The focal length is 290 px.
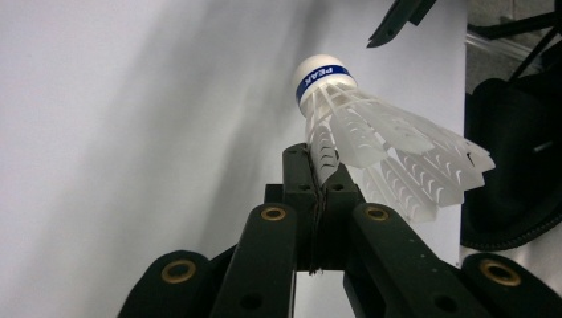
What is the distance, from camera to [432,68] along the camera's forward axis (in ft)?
0.85

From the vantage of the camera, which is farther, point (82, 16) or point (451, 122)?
point (451, 122)

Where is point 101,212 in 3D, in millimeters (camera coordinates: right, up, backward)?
(-107, -32, -170)

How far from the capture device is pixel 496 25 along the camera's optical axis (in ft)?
3.55

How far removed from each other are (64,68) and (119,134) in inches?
2.51

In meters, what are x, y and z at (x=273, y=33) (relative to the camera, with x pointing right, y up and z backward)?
(-0.006, 0.103, -0.236)

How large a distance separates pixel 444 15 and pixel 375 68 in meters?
0.11

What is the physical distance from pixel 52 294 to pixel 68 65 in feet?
0.48

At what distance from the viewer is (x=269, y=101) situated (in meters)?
0.21

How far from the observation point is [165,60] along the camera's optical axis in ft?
0.69

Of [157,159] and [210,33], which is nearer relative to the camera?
[157,159]

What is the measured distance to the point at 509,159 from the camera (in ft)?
0.78

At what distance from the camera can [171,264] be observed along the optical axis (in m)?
0.06

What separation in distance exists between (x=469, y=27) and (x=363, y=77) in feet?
3.78

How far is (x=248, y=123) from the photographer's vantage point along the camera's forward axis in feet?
0.68

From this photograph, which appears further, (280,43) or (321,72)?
(280,43)

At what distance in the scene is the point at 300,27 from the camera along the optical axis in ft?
0.80
